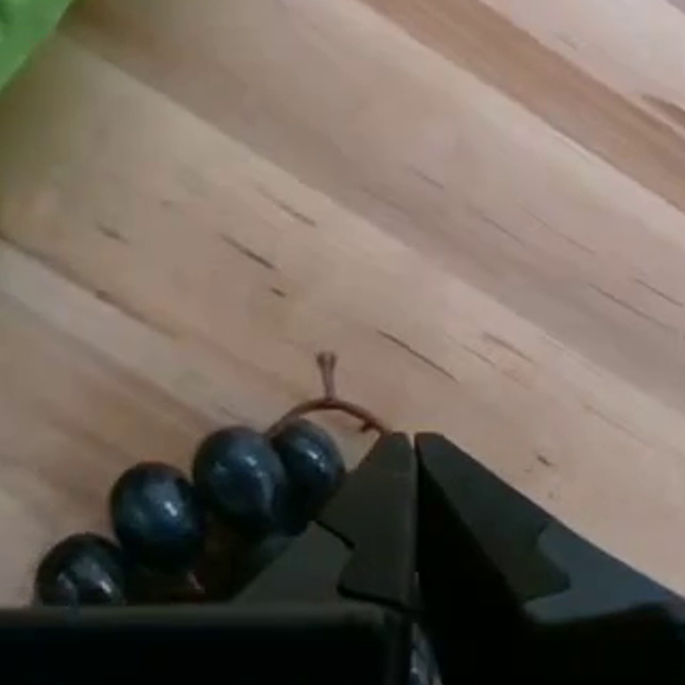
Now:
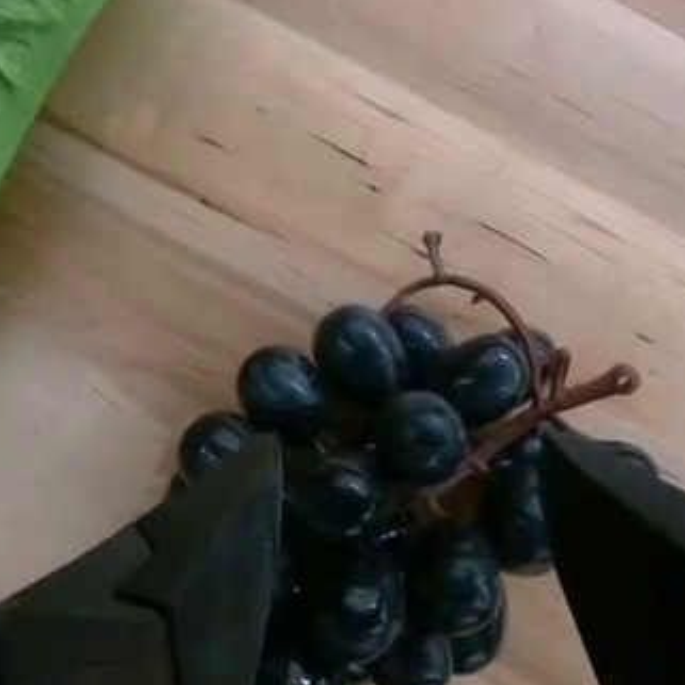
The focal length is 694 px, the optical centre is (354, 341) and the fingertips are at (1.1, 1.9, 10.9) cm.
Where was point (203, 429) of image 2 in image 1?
[65, 556]
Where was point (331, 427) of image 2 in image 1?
[205, 551]
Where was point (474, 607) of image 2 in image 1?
out of view
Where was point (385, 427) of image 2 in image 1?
[253, 564]
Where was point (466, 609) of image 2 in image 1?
out of view
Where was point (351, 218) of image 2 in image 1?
[252, 322]
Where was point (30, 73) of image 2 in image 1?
out of view
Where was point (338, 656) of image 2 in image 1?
out of view
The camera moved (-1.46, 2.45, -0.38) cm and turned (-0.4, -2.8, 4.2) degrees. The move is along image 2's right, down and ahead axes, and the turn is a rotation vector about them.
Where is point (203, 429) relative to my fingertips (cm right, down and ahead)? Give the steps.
Match in image 1: (65, 556)
Lens distortion: small
Without the rotation = (65, 556) rotated by (0.4, 2.8, -4.2) degrees = (120, 566)
Disparity in y = 566 - 429 = 137 px
Pixels from centre = 566 - 341 = 225 px
Depth = (focal length · move down - pixels from centre · move ahead) / disparity = (694 · 2.45 - 225 · (-0.38)) / 137 = (1700.3 - (-85.5)) / 137 = 1785.8 / 137 = 13.0 cm
Right of the camera = (x - centre x) · depth / focal length = (203 - 354) · 13.0 / 694 = -2.8 cm
Down from the camera = (y - centre y) · depth / focal length = (429 - 341) · 13.0 / 694 = 1.6 cm
Offset = (right, down, depth) - fingertips = (-2.8, 1.6, 13.0) - (1.1, 1.9, 10.9) = (-3.9, -0.3, 2.1) cm
Between the fingers? no
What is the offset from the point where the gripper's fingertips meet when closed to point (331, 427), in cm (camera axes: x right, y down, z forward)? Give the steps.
Match in image 1: (205, 551)
Lens distortion: small
Without the rotation = (205, 551) rotated by (0.4, 2.8, -4.2) degrees = (256, 553)
Disparity in y = 553 - 427 = 126 px
Pixels from centre = 553 - 341 = 212 px
Depth = (focal length · move down - pixels from centre · move ahead) / disparity = (694 · 2.45 - 212 · (-0.38)) / 126 = (1700.3 - (-80.56)) / 126 = 1780.86 / 126 = 14.1 cm
Right of the camera = (x - centre x) · depth / focal length = (331 - 354) · 14.1 / 694 = -0.5 cm
Down from the camera = (y - centre y) · depth / focal length = (427 - 341) · 14.1 / 694 = 1.7 cm
Offset = (right, down, depth) - fingertips = (-0.5, 1.7, 14.1) - (1.1, 1.9, 10.9) = (-1.6, -0.2, 3.2) cm
Between the fingers? no
